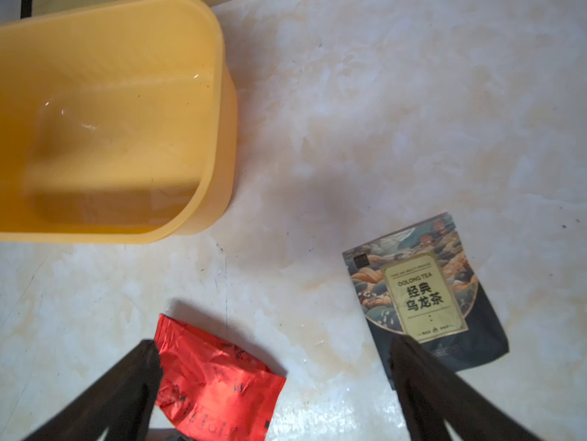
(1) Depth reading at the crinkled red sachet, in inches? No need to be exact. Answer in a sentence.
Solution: The distance from the camera to the crinkled red sachet comes out to 7 in.
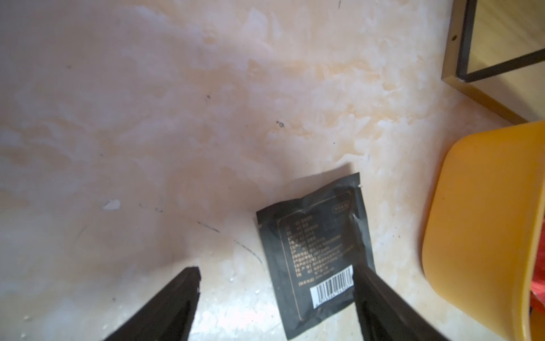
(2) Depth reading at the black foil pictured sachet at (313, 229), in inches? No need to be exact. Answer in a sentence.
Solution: The distance from the camera to the black foil pictured sachet comes out to 5 in.
